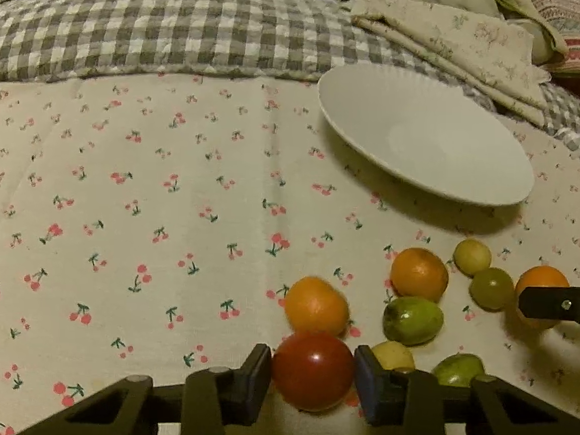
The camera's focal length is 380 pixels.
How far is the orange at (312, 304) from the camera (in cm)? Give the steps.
Physical size ≈ 3.3 cm
Edge pixels: (284, 302), (348, 308)
Size in pixels = √((348 - 284)² + (308 - 302)²) = 64 px
Depth = focal length × physical size / size in pixels = 380 × 3.3 / 64 = 19.6 cm
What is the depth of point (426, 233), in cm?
27.2
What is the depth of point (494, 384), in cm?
8.9
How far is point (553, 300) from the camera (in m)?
0.173
